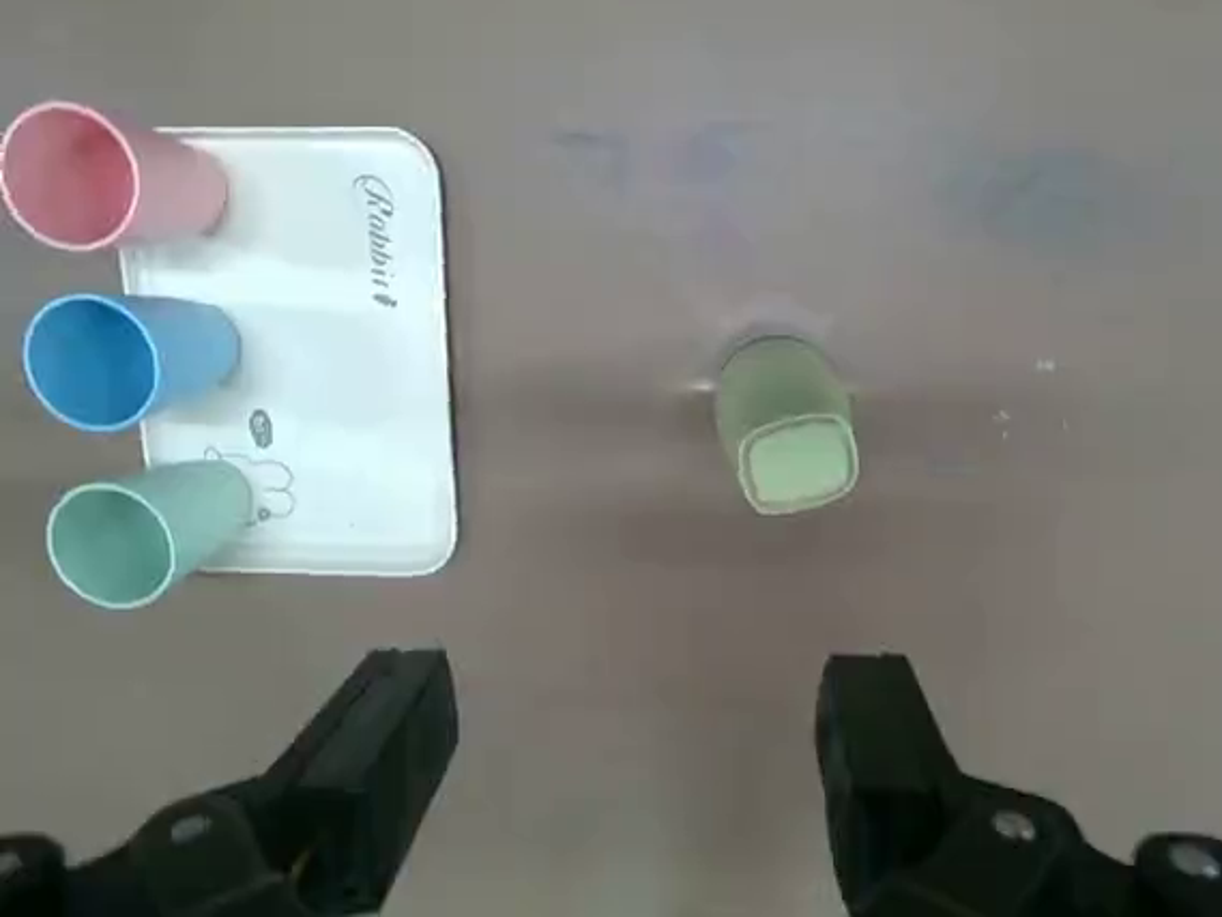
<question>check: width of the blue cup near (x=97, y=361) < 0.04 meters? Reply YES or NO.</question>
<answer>NO</answer>
